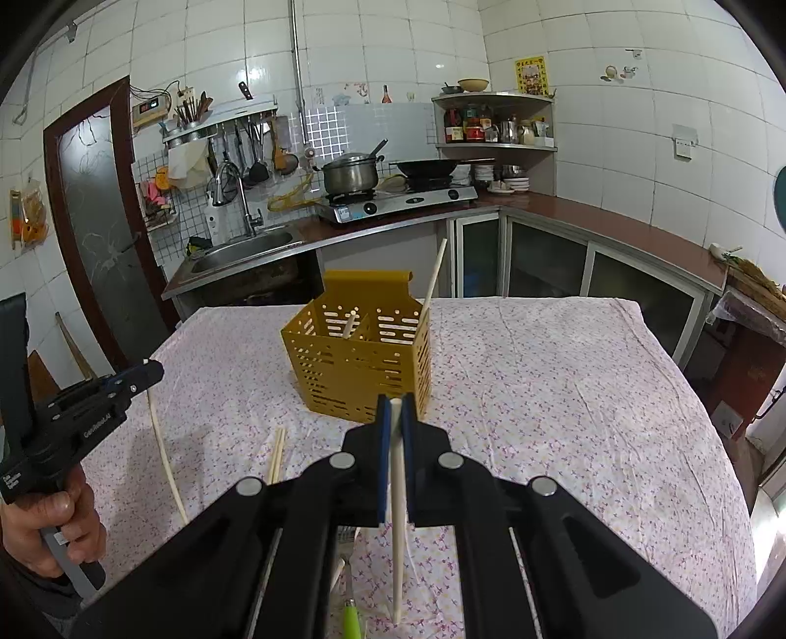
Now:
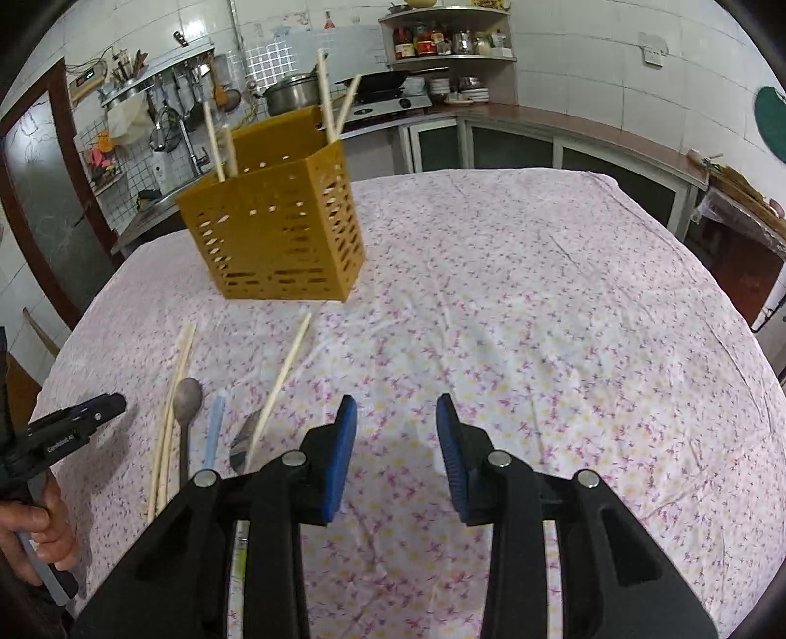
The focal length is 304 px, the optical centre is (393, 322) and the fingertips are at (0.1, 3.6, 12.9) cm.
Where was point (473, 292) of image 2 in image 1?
[512, 438]
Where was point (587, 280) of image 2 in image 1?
[596, 428]
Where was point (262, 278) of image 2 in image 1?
[350, 407]
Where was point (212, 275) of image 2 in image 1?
[300, 388]
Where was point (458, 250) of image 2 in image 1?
[504, 397]
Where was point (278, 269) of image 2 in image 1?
[367, 405]
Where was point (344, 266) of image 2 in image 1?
[420, 410]
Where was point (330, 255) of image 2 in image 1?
[415, 407]
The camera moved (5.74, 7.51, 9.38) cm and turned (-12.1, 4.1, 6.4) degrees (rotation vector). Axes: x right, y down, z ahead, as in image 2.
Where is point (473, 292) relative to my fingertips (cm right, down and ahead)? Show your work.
Same point in image 1: (512, 438)
Lens distortion: too large to triangulate
Depth ≈ 25.0 cm
Right of the camera ≈ 6.7 cm
Down from the camera ≈ -2.6 cm
Offset = (right, down, depth) - fingertips = (6.7, -2.6, 25.0) - (0.1, 3.6, 12.9) = (6.6, -6.2, 12.1) cm
Between the fingers? no
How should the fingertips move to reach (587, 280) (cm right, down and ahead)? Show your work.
Same point in image 1: (596, 428)
Lens distortion: too large to triangulate
Depth ≈ 23.8 cm
Right of the camera ≈ 18.0 cm
Down from the camera ≈ -3.9 cm
Offset = (right, down, depth) - fingertips = (18.0, -3.9, 23.8) - (0.1, 3.6, 12.9) = (17.9, -7.5, 10.9) cm
Between the fingers? no
